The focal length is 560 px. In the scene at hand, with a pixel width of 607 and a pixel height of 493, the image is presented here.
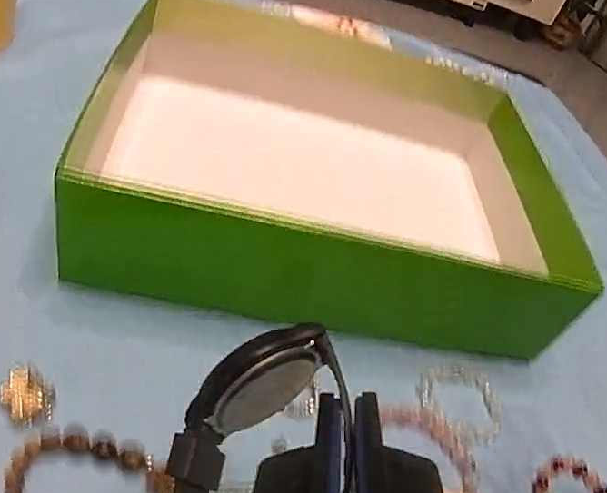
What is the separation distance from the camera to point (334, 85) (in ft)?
1.32

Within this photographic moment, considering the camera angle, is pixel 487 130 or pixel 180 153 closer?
pixel 180 153

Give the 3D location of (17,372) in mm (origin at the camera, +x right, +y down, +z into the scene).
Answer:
(-119, 51, 206)

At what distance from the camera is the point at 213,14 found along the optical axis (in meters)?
0.36

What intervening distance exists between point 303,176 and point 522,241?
15.2 cm

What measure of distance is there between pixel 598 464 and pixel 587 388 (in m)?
0.06

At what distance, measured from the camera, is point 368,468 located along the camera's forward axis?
9.2 cm

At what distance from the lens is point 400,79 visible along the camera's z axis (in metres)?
0.40

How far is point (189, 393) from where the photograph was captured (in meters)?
0.24

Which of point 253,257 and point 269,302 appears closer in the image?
point 253,257

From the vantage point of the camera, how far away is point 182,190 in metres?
0.32

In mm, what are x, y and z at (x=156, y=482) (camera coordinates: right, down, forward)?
(-60, 93, 204)

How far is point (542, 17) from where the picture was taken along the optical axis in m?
2.12

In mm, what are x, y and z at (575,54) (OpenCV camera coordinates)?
(1377, -1001, 2504)

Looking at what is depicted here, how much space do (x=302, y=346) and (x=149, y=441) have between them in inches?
4.87

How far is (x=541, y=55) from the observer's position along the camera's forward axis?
88.71 inches

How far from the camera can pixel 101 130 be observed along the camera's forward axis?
0.926 feet

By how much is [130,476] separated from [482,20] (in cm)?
243.0

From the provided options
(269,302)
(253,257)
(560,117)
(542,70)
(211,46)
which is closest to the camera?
(253,257)

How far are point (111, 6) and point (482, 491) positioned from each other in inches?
18.61

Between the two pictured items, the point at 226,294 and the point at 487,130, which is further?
the point at 487,130

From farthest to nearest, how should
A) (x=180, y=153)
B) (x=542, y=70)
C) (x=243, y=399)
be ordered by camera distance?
(x=542, y=70)
(x=180, y=153)
(x=243, y=399)

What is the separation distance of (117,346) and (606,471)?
28.0 centimetres
